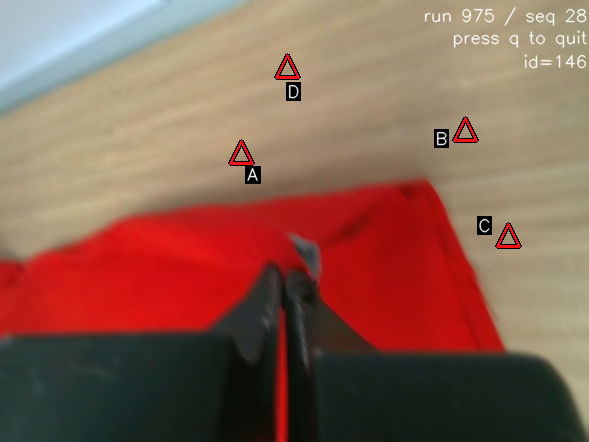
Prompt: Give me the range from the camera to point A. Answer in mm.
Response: 266

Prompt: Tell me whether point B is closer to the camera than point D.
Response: Yep.

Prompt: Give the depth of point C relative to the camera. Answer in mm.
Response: 194

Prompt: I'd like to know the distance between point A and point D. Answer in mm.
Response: 60

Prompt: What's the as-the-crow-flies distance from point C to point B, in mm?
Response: 56

